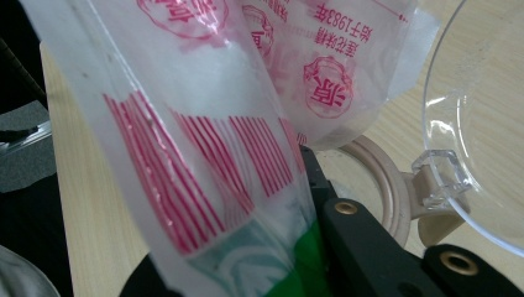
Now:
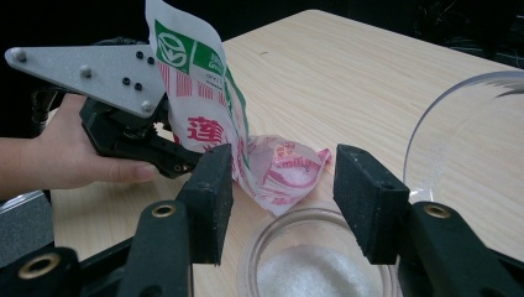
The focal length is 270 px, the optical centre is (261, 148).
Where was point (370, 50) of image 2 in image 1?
out of view
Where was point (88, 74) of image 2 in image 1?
out of view
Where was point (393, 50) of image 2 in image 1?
out of view
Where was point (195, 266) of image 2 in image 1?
hidden
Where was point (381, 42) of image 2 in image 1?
out of view
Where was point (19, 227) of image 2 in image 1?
[43, 159]
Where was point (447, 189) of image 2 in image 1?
[472, 125]
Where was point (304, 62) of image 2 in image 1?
out of view
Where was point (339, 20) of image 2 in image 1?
out of view
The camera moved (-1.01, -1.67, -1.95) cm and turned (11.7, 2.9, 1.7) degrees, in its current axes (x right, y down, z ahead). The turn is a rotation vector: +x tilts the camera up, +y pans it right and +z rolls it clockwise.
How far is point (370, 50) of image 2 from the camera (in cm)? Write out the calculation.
In image 1: out of view, so can't triangulate
Estimated depth ≈ 46.3 cm
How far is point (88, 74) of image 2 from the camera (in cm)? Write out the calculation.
In image 1: out of view, so can't triangulate
Estimated depth ≈ 14.3 cm
